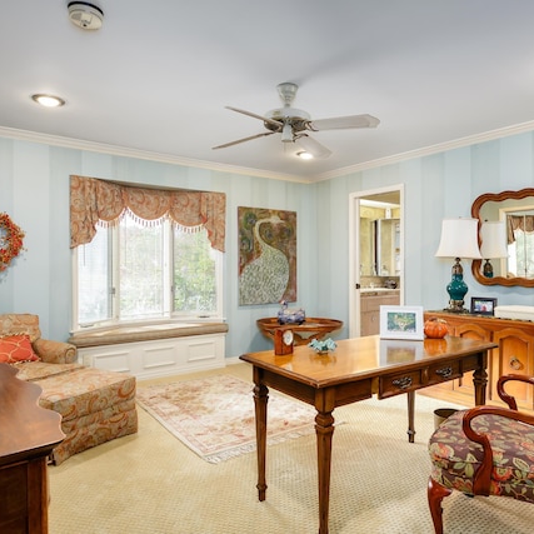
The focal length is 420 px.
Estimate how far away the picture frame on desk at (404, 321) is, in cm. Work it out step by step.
Edge pixels: (379, 322), (423, 322)
Actual size: about 28.5 cm
Apparent size = 423 - 379 = 44 px
Distance from the camera = focal length * actual size / apparent size = 420 * 28.5 / 44 = 272.0 cm
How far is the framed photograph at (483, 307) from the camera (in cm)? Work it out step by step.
Edge pixels: (470, 305), (496, 305)
Actual size: about 24.8 cm
Apparent size = 496 - 470 = 26 px
Distance from the camera = focal length * actual size / apparent size = 420 * 24.8 / 26 = 400.6 cm
